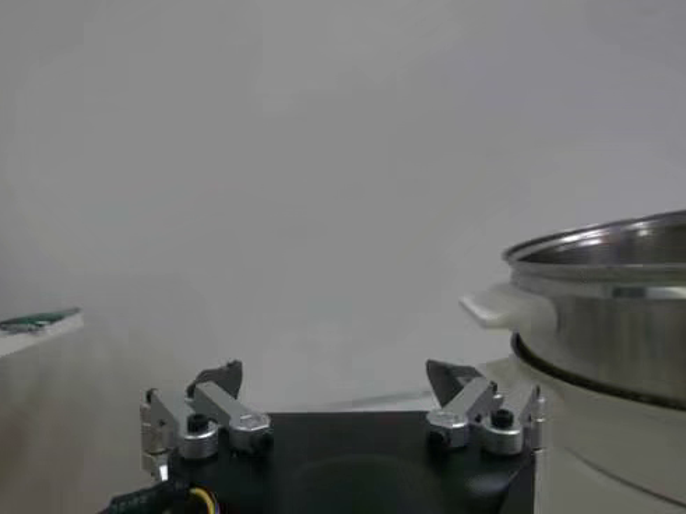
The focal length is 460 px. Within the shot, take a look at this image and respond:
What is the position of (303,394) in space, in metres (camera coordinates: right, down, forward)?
(-0.061, 0.208, 0.693)

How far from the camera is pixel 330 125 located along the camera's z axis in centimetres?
65.5

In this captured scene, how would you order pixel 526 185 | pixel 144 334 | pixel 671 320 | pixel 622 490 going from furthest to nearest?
pixel 144 334, pixel 526 185, pixel 622 490, pixel 671 320

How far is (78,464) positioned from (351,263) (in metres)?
0.558

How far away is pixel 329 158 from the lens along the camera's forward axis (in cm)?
66.0

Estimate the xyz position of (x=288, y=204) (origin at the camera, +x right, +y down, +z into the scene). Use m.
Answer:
(-0.081, -0.076, 0.669)

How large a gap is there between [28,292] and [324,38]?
0.602m

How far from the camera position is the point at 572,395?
0.948ft

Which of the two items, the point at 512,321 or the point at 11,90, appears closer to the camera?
the point at 512,321

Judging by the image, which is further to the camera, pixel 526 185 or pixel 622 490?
pixel 526 185

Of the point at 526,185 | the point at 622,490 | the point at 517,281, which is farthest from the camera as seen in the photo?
the point at 526,185

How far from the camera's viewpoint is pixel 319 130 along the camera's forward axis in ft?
2.156

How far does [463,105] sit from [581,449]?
0.474 meters

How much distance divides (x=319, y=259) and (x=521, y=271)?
1.245 ft

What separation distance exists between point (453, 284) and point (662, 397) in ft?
1.392

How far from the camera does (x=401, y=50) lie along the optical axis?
0.639m

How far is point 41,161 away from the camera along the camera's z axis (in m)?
0.682

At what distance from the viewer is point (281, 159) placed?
0.664m

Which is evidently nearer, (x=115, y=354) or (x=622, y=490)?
(x=622, y=490)

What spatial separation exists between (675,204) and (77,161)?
851 millimetres

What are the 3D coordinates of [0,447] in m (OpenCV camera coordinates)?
(-0.574, 0.320, 0.719)

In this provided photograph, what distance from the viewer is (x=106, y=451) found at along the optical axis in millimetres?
713

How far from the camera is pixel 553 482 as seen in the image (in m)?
0.337
